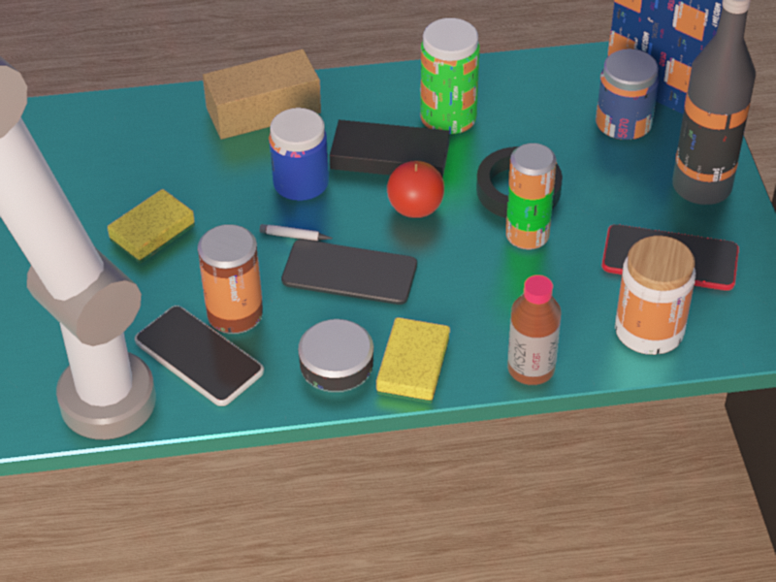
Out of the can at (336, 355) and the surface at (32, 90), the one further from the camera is the surface at (32, 90).
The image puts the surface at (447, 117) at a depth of 214 centimetres.
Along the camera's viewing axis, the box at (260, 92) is 213 centimetres out.
